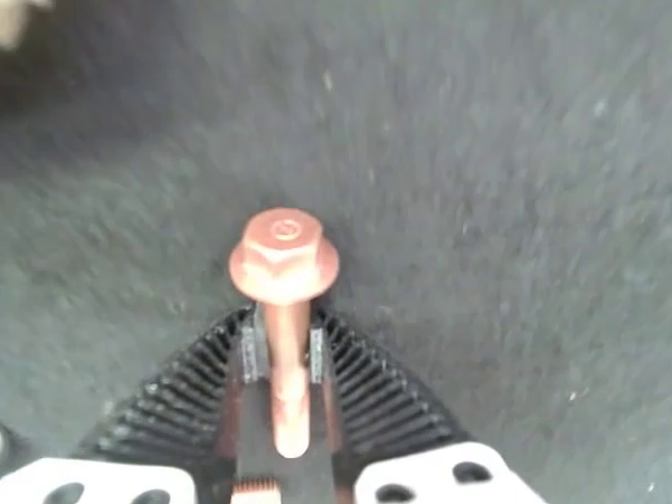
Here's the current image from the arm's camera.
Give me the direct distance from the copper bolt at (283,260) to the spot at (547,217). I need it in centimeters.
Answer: Best guess: 5.8 centimeters.
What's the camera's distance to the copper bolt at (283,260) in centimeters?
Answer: Looks like 9.7 centimeters.
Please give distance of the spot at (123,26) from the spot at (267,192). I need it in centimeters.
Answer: Somewhere around 4.1 centimeters.
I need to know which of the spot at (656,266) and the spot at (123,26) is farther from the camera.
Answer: The farther one is the spot at (656,266).
